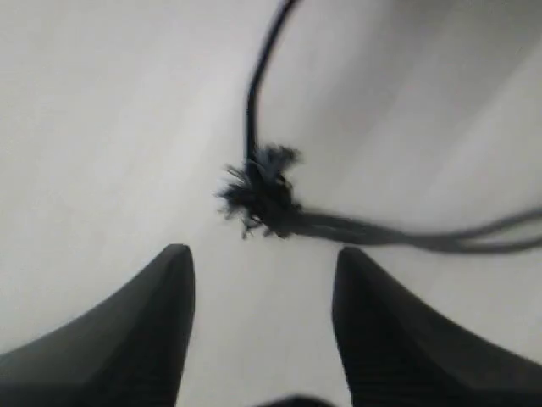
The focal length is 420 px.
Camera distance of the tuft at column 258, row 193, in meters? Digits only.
0.269

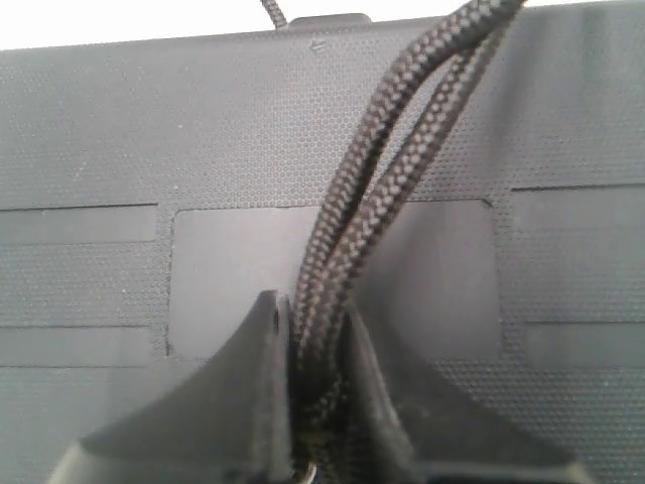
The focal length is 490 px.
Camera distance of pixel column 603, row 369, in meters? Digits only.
0.124

